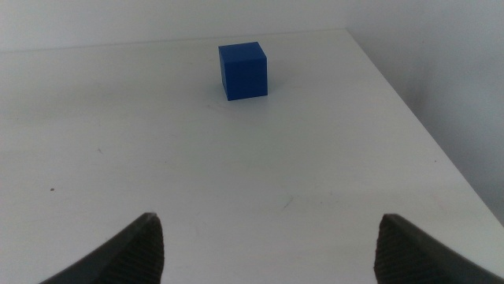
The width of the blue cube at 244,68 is 5.5 cm.
